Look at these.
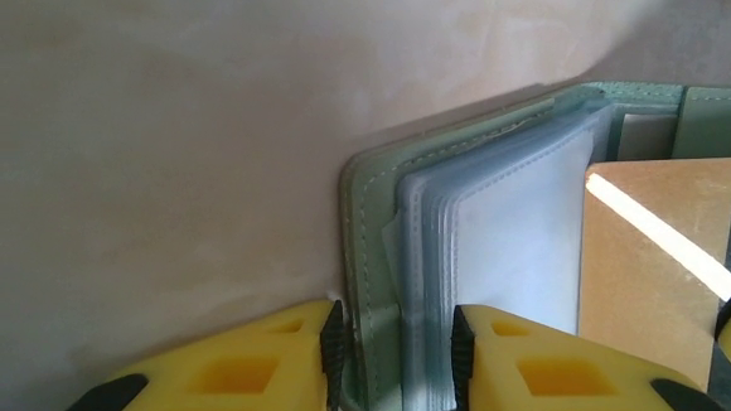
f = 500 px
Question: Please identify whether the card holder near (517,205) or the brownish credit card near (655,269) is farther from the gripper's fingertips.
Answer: brownish credit card

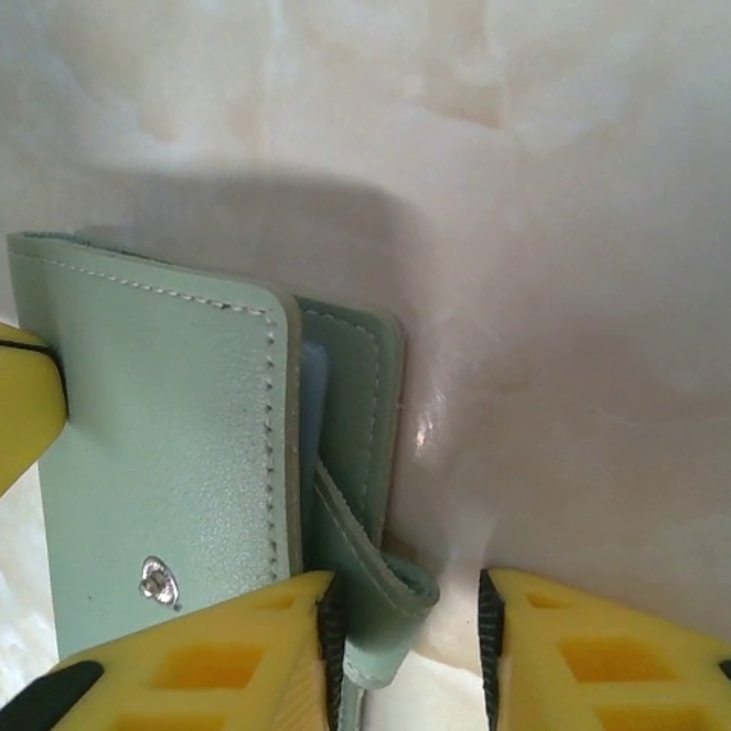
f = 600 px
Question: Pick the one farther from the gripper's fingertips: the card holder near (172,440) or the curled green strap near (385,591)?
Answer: card holder

